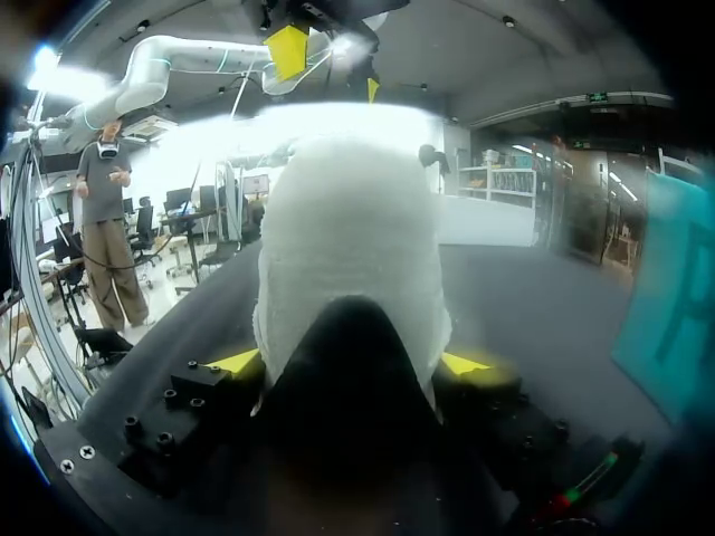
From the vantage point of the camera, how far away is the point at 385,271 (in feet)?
0.239

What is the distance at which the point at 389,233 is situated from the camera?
7.1 centimetres

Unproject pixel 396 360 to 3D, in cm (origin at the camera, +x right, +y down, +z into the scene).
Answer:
(1.4, 2.8, 6.9)

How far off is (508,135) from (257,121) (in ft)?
16.414

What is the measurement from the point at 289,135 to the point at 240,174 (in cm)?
64.3

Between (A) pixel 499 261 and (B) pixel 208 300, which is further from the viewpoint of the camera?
(A) pixel 499 261

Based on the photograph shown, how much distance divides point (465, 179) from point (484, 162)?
844 millimetres

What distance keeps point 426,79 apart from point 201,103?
443.0 centimetres

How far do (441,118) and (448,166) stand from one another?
3.723 feet

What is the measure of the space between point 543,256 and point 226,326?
572 millimetres

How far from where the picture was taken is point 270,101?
3.520 meters

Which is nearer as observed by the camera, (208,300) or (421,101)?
(208,300)

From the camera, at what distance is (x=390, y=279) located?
74 millimetres

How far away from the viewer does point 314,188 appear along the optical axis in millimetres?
67

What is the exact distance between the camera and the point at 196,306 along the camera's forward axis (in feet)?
0.665

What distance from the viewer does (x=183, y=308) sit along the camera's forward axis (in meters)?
0.195

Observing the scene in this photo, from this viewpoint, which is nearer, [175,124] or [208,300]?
[208,300]

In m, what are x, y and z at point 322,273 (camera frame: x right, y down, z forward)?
(-0.008, 0.001, 0.069)

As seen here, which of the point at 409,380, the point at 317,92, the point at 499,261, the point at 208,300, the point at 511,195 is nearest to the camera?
the point at 409,380

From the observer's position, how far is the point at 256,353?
0.335 feet

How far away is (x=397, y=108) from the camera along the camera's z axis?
12.896 ft

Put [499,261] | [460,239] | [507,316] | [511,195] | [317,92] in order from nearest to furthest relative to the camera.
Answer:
[507,316]
[499,261]
[460,239]
[511,195]
[317,92]

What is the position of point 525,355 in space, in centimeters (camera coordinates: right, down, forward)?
(12.7, 6.1, 12.8)
